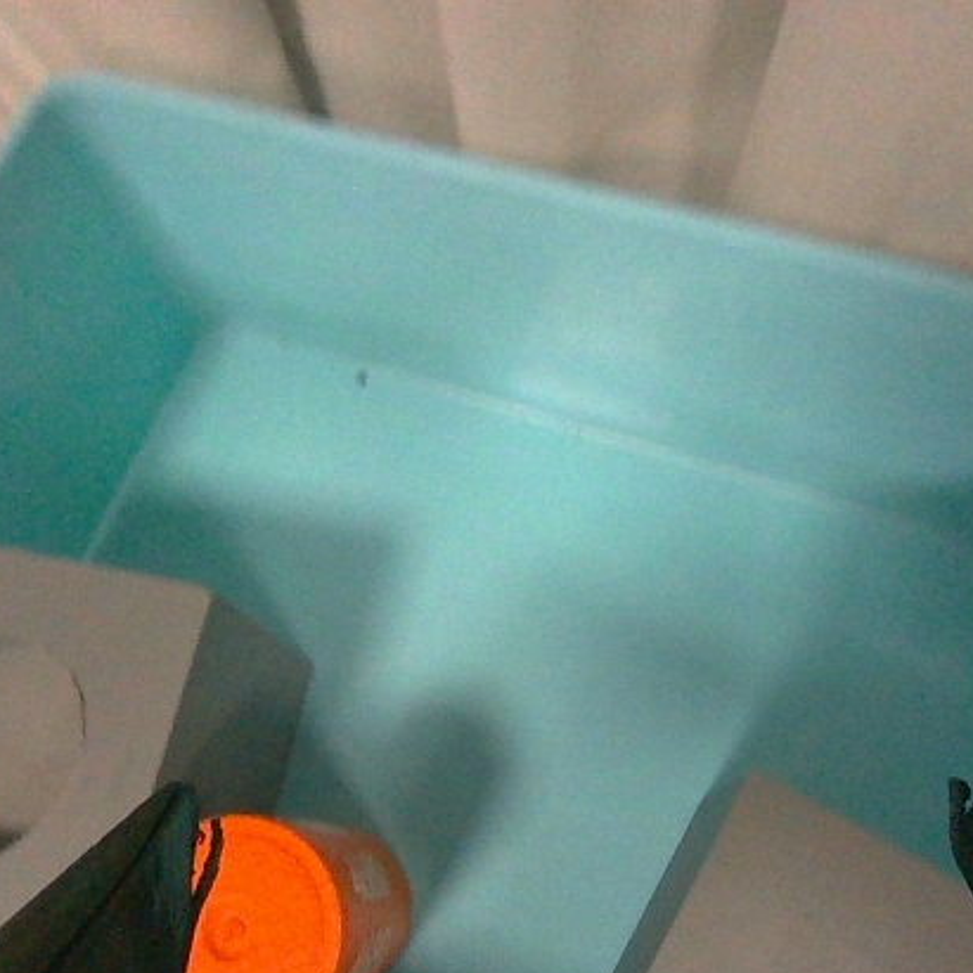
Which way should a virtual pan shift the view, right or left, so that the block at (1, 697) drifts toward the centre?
left
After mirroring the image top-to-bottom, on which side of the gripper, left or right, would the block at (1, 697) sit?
left
